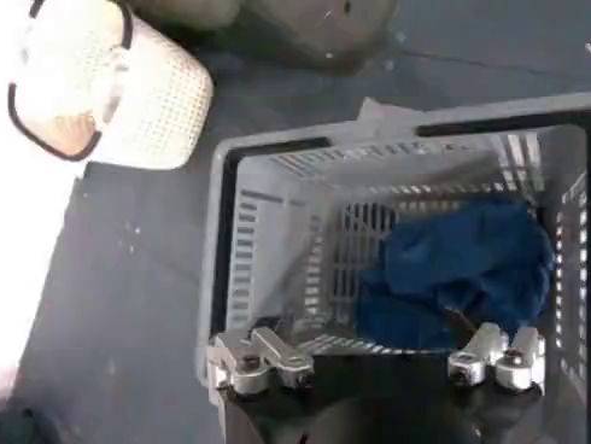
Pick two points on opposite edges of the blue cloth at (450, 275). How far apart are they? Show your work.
Real size ≈ 19.4 cm
Edges: (362, 293), (552, 256)
Size in the image = √((552 - 362)² + (293 - 256)²) = 194 px
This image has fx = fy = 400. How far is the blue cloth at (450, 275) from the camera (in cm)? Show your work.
Depth = focal length × real size / size in the image = 400 × 19.4 / 194 = 40.0 cm
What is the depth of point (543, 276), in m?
0.35
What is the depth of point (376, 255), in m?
0.45
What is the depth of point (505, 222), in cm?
36.4
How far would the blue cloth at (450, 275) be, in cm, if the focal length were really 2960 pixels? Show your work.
Depth = focal length × real size / size in the image = 2960 × 19.4 / 194 = 296.0 cm
